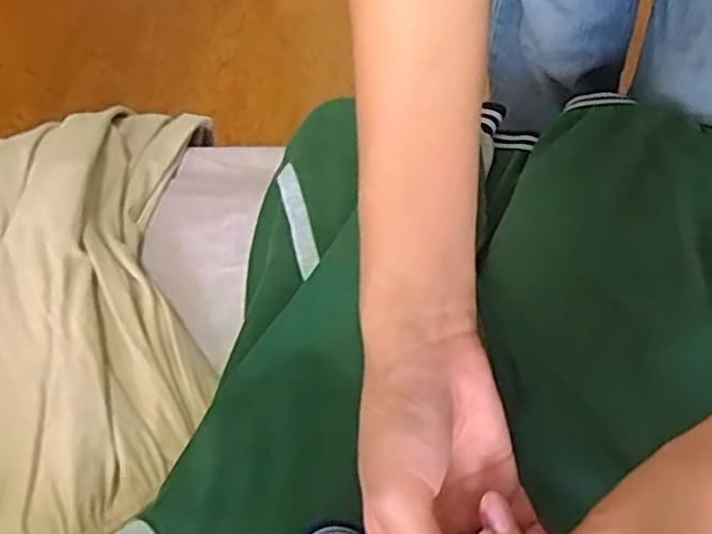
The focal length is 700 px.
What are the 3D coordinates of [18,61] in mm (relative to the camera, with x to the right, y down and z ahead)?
(-602, -384, 1420)

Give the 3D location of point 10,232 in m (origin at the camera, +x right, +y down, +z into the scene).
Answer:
(-0.243, -0.027, 0.566)

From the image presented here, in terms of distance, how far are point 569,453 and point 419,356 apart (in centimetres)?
15.3

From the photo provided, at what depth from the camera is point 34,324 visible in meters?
0.516

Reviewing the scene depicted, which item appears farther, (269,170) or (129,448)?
(269,170)

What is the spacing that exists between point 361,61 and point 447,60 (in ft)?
0.126

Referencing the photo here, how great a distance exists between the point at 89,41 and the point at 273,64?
0.372m

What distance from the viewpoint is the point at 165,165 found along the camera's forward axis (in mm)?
651

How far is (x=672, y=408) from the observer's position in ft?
1.240

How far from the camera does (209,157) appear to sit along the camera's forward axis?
67.3 centimetres

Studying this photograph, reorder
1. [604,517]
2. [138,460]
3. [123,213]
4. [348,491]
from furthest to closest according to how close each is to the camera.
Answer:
[123,213], [138,460], [348,491], [604,517]

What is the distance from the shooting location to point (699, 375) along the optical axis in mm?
387

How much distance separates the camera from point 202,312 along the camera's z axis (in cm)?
55.4

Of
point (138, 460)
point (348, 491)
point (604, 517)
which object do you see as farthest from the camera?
point (138, 460)

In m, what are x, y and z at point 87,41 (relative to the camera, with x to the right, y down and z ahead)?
(-0.495, -0.434, 1.446)

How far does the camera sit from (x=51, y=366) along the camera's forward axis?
0.493 meters

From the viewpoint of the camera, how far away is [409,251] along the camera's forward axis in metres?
0.288

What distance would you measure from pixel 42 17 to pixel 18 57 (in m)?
0.124

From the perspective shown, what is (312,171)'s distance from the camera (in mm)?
583

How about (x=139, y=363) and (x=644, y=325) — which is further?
(x=139, y=363)

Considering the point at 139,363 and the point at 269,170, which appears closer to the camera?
the point at 139,363

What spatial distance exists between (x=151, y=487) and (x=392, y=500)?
257mm

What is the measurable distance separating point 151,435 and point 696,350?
34.1 cm
